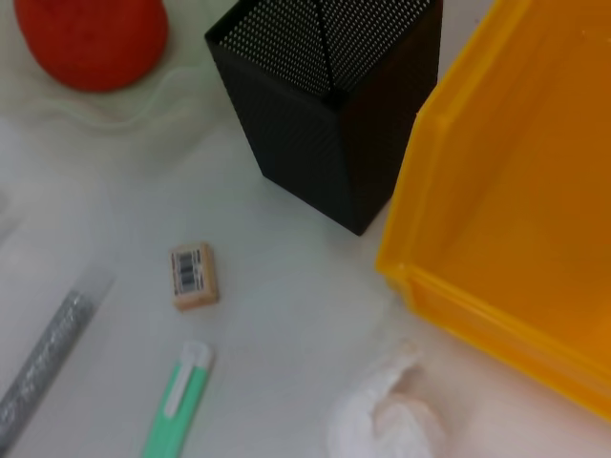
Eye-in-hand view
Width-wise, the eraser comes in at 2 cm.
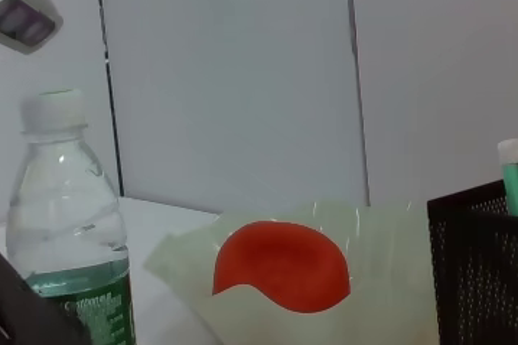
Width-wise, the bottle cap comes in at 2 cm.
